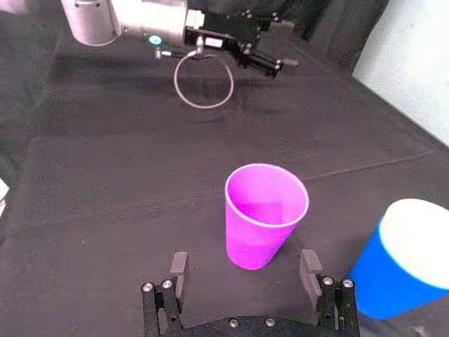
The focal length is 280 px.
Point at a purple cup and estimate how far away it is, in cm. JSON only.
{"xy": [267, 198], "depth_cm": 25.2}
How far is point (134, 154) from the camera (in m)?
0.345
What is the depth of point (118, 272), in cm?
23.7
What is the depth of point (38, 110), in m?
0.388
